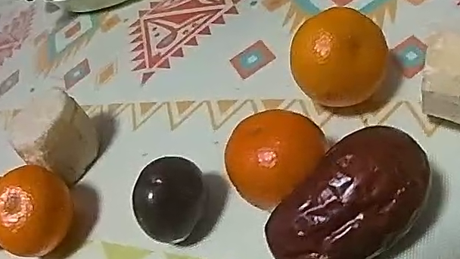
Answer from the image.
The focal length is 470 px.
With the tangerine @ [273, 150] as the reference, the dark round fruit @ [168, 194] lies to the left in the picture.
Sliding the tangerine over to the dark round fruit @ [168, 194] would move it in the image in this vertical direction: down.
